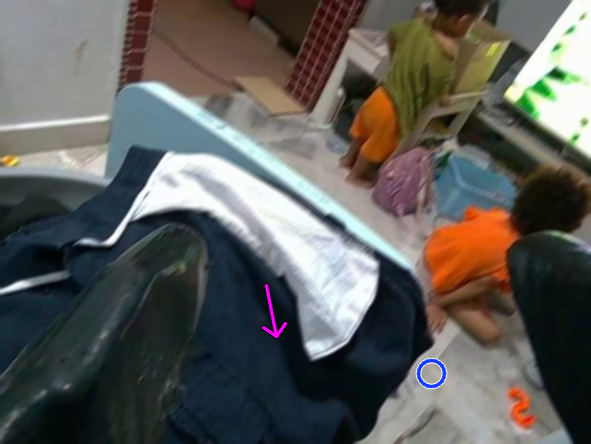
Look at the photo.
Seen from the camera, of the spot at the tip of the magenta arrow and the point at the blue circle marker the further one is the point at the blue circle marker.
